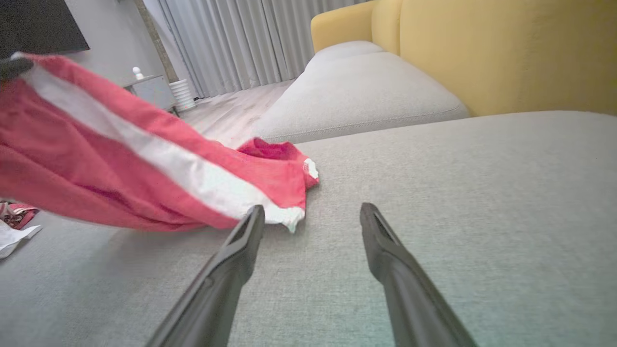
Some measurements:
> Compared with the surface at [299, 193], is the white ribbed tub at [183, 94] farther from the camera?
yep
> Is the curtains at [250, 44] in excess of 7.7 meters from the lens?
nope
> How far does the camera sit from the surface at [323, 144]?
0.38 meters
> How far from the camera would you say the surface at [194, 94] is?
3.69 meters
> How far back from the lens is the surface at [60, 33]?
1.83 meters
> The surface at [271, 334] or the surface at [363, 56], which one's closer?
the surface at [271, 334]
